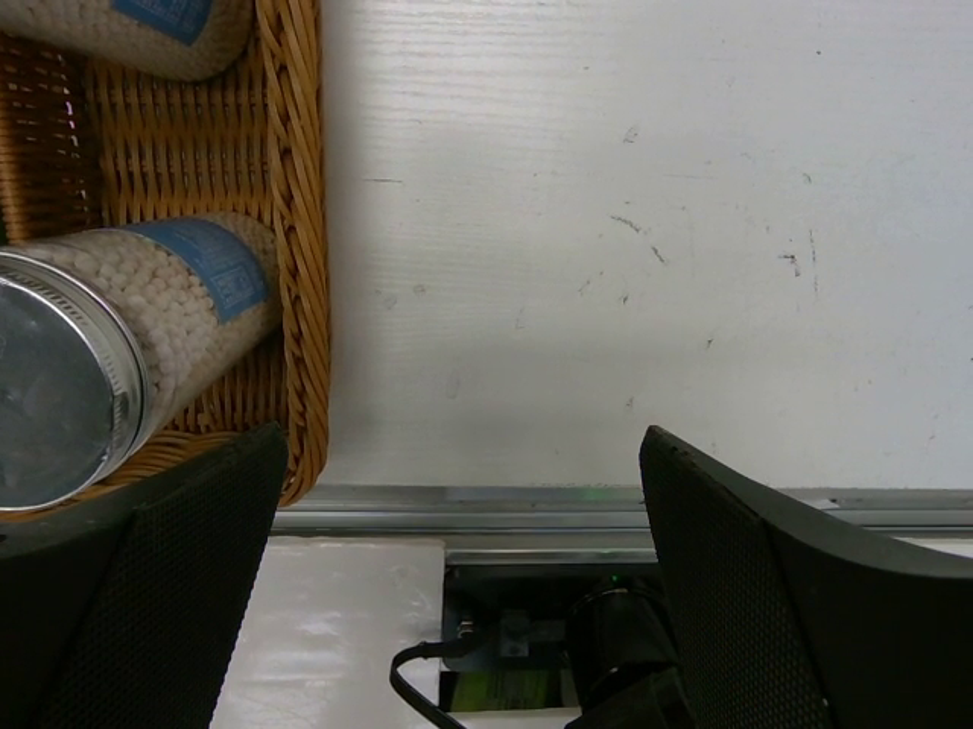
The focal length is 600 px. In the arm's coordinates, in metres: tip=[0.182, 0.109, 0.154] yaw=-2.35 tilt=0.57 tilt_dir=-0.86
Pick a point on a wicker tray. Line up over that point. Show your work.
Wicker tray: at (107, 145)
Going straight down, the gripper lands at: (459, 313)
Gap right in the picture ≈ -0.147 m
Gap up in the picture ≈ 0.075 m
Picture right, in the arm's axes = (cos(yaw), sin(yaw)) = (cos(-2.35), sin(-2.35)) = (-0.703, -0.711)
Picture up, in the arm's axes = (-sin(yaw), cos(yaw)) = (0.711, -0.703)
Move = gap right * picture right + gap up * picture up = -0.147 * (-0.703, -0.711) + 0.075 * (0.711, -0.703) = (0.157, 0.052) m
Goal = tip + move = (0.182, 0.109) + (0.157, 0.052) = (0.339, 0.161) m
Distance to move = sqrt(0.157^2 + 0.052^2) = 0.165 m
Lined up to begin with (within 0.02 m)? 0.165 >= 0.02, so no
